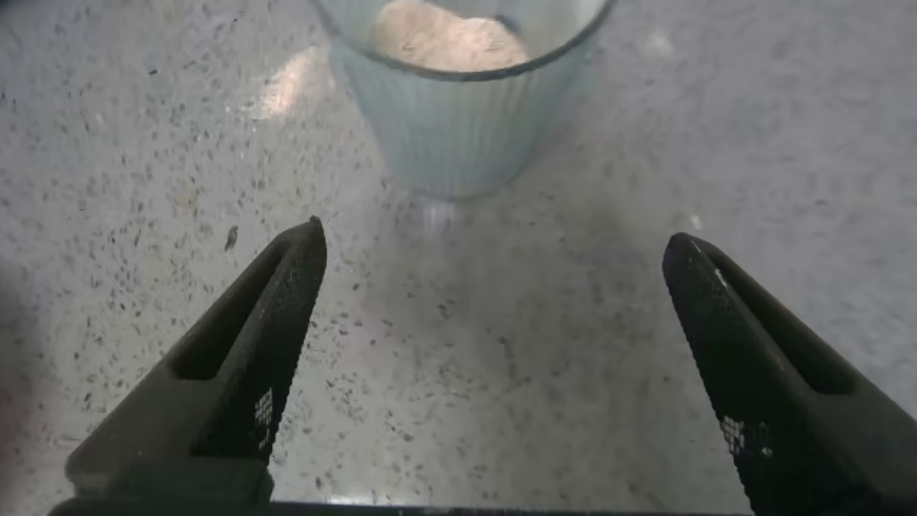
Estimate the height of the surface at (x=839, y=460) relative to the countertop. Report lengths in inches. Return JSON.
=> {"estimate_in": 5.3}
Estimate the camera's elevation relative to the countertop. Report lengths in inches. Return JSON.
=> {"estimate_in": 8.0}
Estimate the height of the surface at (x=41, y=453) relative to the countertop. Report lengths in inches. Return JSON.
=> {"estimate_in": 0.0}
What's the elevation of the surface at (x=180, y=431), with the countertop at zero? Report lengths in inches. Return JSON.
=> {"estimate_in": 5.2}
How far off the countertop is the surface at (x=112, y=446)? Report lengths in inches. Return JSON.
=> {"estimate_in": 5.3}
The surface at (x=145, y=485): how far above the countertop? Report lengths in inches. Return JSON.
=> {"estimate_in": 5.5}
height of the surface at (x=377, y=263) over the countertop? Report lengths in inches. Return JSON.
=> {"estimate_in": 0.0}
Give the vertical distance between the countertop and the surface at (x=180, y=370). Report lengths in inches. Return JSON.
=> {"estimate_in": 4.9}
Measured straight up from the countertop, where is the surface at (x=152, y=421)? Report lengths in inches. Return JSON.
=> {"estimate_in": 5.2}
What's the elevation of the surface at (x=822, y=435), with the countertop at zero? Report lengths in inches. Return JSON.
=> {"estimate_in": 5.2}
